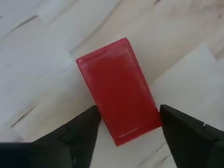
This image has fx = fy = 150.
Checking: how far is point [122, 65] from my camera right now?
It's roughly 9.2 cm from the lens.
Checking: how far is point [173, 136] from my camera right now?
It's roughly 8.5 cm from the lens.
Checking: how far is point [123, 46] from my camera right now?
It's roughly 9.1 cm from the lens.
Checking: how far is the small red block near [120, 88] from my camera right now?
It's roughly 9.2 cm from the lens.
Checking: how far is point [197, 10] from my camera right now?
It's roughly 11.1 cm from the lens.
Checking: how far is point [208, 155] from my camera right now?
It's roughly 5.7 cm from the lens.
